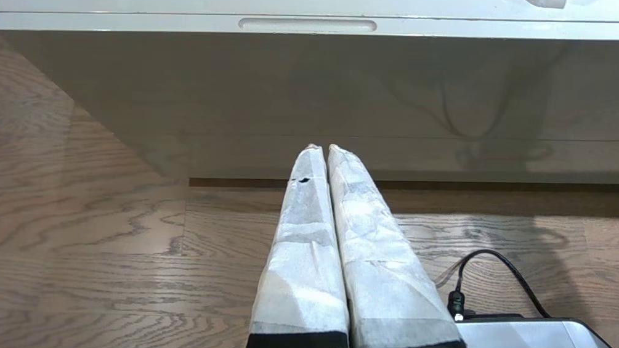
Figure out whether the surface at column 590, row 24 or the surface at column 96, row 159 is nearer the camera.
A: the surface at column 96, row 159 B: the surface at column 590, row 24

B: the surface at column 590, row 24

Figure out whether the surface at column 159, row 103 or the surface at column 372, row 130 is nearer the camera.
A: the surface at column 159, row 103 B: the surface at column 372, row 130

A: the surface at column 159, row 103

Figure out whether the surface at column 10, row 276 or the surface at column 470, row 85 is nearer the camera.
A: the surface at column 470, row 85 B: the surface at column 10, row 276

A: the surface at column 470, row 85

Compute the depth of the surface at column 563, row 225 in camera coordinates.
A: 48.0 cm B: 96.5 cm

B: 96.5 cm

How much is the distance from the surface at column 372, row 130 to the surface at column 470, row 85?
A: 29.9 cm B: 16.2 cm

B: 16.2 cm

The surface at column 590, row 24 and the surface at column 10, row 276: distance?
A: 59.6 cm B: 111.6 cm

B: 111.6 cm

